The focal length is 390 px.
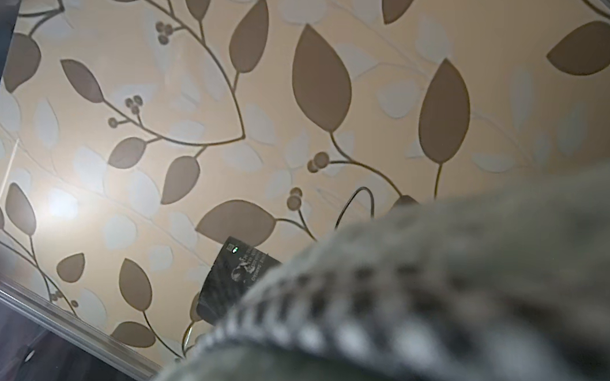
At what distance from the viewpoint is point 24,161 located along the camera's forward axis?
762mm

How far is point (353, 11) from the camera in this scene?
0.622 metres

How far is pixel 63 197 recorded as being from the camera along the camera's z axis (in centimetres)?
77.6

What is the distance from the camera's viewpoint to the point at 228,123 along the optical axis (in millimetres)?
694

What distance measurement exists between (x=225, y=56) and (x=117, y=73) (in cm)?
19.6

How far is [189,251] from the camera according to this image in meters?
0.781

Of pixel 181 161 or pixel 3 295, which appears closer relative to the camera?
pixel 181 161

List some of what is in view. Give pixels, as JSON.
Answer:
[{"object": "cloth", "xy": [497, 359]}]

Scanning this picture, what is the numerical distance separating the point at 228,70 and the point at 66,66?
291 millimetres

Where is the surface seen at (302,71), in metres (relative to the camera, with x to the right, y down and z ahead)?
(-0.002, -0.180, 0.656)

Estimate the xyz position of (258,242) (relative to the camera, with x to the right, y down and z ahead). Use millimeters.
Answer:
(-91, 97, 758)

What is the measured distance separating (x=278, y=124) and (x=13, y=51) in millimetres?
483

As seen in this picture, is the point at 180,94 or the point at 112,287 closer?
the point at 180,94

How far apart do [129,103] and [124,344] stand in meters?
0.516

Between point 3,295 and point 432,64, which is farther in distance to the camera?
point 3,295

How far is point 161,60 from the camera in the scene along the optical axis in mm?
676

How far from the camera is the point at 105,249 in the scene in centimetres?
80.1

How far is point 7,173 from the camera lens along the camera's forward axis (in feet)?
2.539
